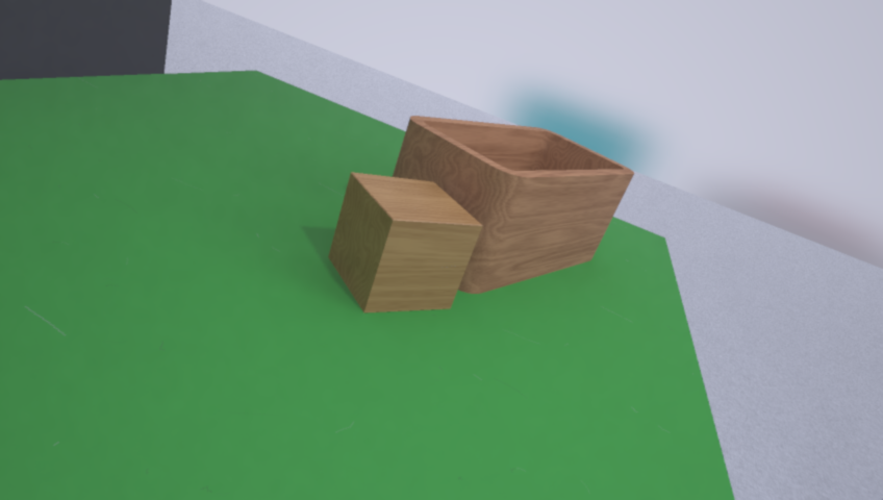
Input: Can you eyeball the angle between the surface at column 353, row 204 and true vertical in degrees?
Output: 0 deg
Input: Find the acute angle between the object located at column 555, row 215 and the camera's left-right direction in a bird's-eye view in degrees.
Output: 47 deg
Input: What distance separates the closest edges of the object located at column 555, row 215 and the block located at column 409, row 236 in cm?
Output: 0.5 cm
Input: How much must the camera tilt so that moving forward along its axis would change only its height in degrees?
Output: 66 deg
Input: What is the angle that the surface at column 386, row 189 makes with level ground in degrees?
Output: 0 deg
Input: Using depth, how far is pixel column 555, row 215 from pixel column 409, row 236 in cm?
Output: 13.0 cm
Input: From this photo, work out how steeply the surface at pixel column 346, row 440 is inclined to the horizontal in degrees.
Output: 0 deg
